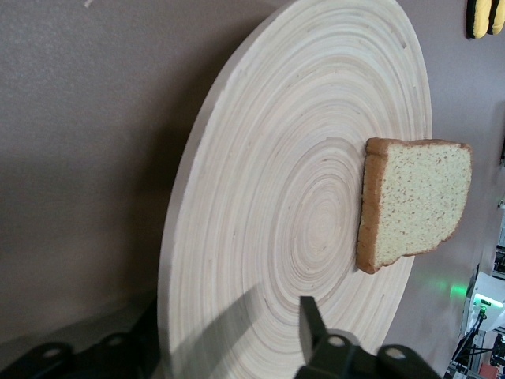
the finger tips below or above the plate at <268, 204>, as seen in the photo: below
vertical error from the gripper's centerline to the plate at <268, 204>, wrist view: up 2.1 in
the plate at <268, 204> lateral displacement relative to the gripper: right 0.7 in
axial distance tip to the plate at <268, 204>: 0.6 in
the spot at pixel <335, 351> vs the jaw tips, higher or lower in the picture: lower
